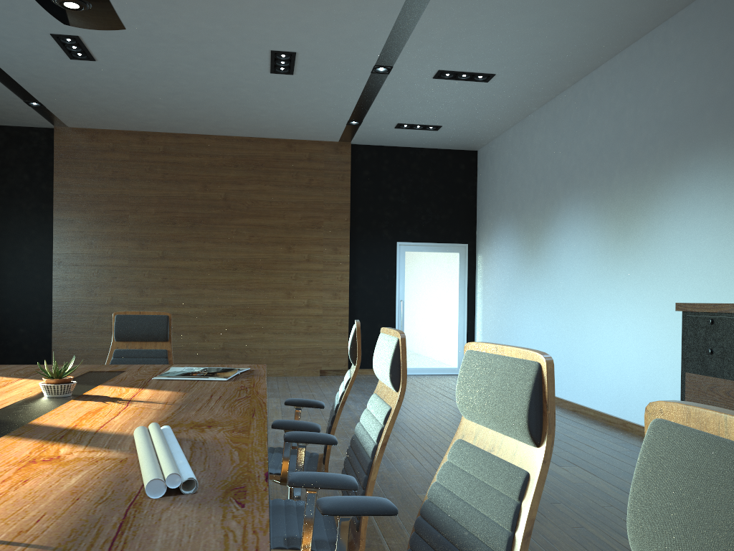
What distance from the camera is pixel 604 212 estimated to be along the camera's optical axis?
21.5ft

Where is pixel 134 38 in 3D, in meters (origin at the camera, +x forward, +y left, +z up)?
(6.13, 2.25, 2.57)

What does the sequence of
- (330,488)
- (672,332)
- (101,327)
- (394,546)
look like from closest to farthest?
(330,488) → (394,546) → (672,332) → (101,327)

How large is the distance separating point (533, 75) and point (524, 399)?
6.43m

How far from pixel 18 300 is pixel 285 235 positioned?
407cm

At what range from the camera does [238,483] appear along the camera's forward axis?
57.8 inches

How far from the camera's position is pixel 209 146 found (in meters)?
9.74

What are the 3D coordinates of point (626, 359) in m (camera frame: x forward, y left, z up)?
(6.13, -2.51, -0.53)

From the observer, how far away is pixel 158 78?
726 centimetres

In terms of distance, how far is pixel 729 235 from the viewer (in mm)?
4796

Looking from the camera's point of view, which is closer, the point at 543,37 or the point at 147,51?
the point at 543,37

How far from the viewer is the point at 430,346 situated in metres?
10.5

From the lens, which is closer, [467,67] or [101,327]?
[467,67]

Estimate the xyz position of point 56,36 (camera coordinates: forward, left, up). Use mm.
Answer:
(6109, 2990, 2576)

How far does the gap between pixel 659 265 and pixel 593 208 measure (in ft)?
4.43

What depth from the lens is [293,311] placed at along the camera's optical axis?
393 inches

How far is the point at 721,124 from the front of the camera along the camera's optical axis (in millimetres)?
4896

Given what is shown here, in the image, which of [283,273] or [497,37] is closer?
[497,37]

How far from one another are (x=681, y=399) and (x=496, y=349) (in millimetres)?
3222

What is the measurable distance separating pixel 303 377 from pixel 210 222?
2.78 metres

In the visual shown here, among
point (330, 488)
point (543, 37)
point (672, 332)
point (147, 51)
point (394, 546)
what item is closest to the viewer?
point (330, 488)

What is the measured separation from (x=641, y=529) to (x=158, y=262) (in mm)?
9629

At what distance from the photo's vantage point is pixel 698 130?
5.16 meters
